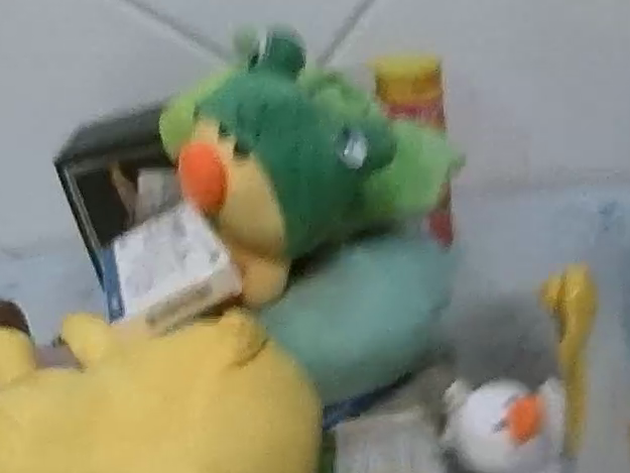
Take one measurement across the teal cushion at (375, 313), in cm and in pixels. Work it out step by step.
Actual size ≈ 9.7 cm
Endpoints: (332, 256), (417, 370)
Size in pixels = √((417 - 332)² + (370 - 256)²) = 142 px
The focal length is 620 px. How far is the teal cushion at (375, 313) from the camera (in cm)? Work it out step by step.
Depth = focal length · actual size / size in pixels = 620 · 9.7 / 142 = 42.4 cm
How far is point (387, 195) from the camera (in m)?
0.410
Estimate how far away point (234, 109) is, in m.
0.342
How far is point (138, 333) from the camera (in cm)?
30.2
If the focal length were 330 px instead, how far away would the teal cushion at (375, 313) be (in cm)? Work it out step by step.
Depth = focal length · actual size / size in pixels = 330 · 9.7 / 142 = 22.5 cm
